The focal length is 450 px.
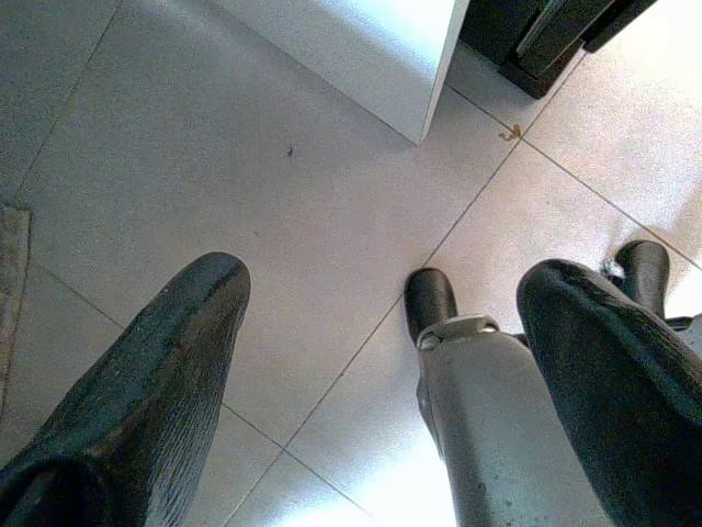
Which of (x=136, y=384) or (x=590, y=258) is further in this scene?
(x=590, y=258)

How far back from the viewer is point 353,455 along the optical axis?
666 mm

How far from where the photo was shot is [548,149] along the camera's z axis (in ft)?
1.953

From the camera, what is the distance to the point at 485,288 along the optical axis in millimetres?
622

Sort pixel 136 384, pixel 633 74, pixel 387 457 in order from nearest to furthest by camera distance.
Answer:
1. pixel 136 384
2. pixel 633 74
3. pixel 387 457

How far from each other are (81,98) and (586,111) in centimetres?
71.2

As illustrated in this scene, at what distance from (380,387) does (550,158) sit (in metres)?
0.394

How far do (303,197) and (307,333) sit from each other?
7.70 inches

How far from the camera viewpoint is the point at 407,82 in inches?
14.09

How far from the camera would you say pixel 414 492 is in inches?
26.09

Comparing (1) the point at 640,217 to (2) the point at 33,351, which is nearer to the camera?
(1) the point at 640,217

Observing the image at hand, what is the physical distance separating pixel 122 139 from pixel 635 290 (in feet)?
2.464

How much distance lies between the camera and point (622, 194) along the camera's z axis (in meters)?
0.589

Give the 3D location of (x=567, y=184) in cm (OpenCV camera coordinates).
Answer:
(28.6, -10.3, 59.4)

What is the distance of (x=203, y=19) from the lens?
619 millimetres

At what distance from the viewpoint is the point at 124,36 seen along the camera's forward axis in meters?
0.637

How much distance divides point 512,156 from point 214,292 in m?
0.590

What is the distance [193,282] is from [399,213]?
54.9cm

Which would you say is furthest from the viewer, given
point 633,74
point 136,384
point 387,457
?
point 387,457

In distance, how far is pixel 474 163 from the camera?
0.604m

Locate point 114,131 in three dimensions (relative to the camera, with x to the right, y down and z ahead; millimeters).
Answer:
(-350, -192, 653)

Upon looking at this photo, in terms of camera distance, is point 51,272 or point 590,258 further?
point 51,272

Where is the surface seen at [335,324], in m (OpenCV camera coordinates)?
(-0.027, 0.089, 0.645)
